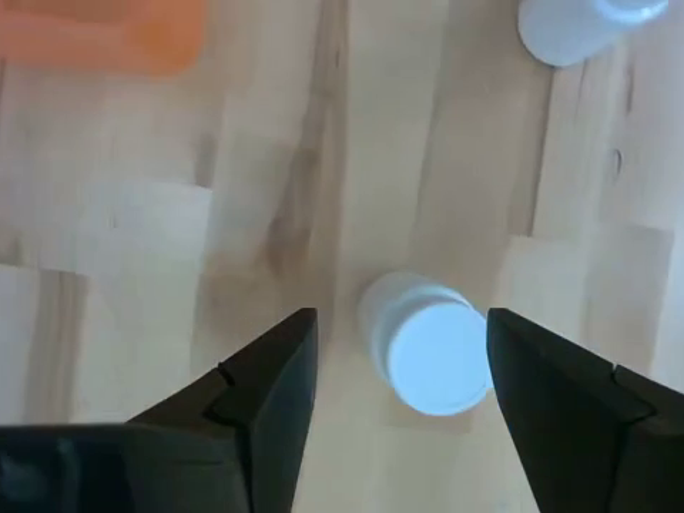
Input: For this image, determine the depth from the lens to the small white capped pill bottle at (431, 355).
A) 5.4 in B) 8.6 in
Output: A) 5.4 in
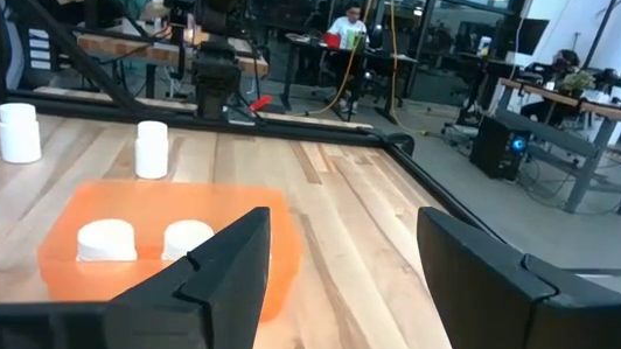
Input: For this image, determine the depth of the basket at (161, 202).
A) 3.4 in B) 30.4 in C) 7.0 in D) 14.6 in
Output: D) 14.6 in
